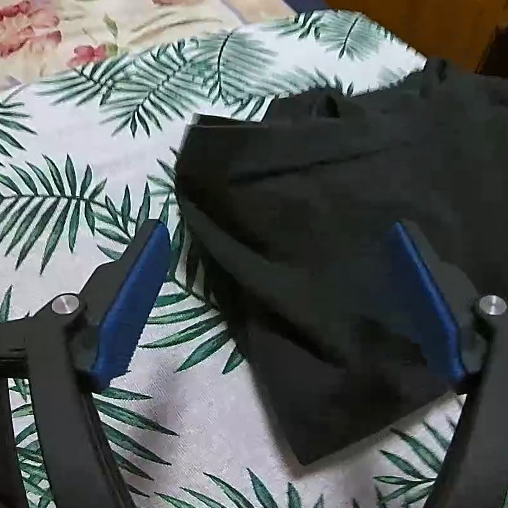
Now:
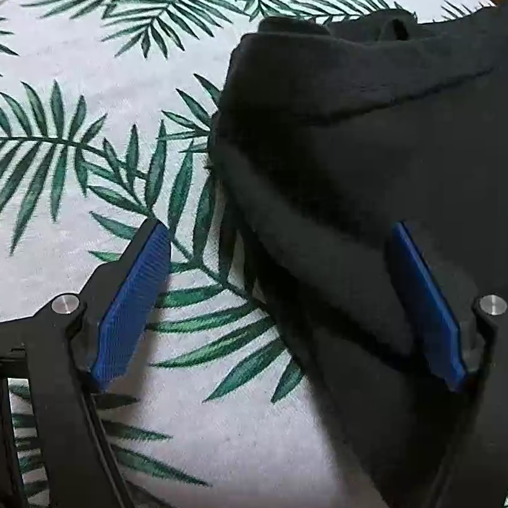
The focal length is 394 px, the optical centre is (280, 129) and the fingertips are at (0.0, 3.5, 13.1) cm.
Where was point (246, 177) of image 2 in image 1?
[202, 222]
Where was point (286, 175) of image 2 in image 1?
[229, 222]
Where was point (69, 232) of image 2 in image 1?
[82, 259]
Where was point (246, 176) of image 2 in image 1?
[202, 222]
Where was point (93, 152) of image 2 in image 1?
[98, 205]
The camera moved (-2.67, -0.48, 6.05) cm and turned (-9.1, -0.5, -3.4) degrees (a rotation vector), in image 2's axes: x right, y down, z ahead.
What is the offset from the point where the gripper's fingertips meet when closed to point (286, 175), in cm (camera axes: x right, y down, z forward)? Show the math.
Match in image 1: (229, 222)
Lens distortion: small
With the camera's turn undone = (229, 222) rotated by (9.1, 0.5, 3.4) degrees = (230, 155)
Parallax in x = 230 - 286 = -56 px
Pixels from centre = 230 - 280 = -50 px
Depth = (focal length · move right - pixels from centre · move ahead) / parallax = (394 · (-2.67) - (-50) · 6.05) / (-56) = (-1051.98 - (-302.5)) / (-56) = -749.48 / (-56) = 13.4 cm
Right of the camera = (x - centre x) · depth / focal length = (286 - 280) · 13.4 / 394 = 0.2 cm
Down from the camera = (y - centre y) · depth / focal length = (175 - 129) · 13.4 / 394 = 1.6 cm
From the fingertips = (right, down, depth) - fingertips = (0.2, 1.6, 13.4) - (0.0, 3.5, 13.1) = (0.2, -1.9, 0.3) cm
If I closed now, would that point be between the fingertips? maybe
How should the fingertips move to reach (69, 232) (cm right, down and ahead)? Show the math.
Match in image 1: (82, 259)
Lens distortion: too large to triangulate
Depth by eye ≈ 12.1 cm
Right of the camera ≈ -7.4 cm
Down from the camera ≈ 3.6 cm
From the fingertips = (right, down, depth) - fingertips = (-7.4, 3.6, 12.1) - (0.0, 3.5, 13.1) = (-7.4, 0.1, -1.0) cm
If I closed now, would that point be between the fingertips? no
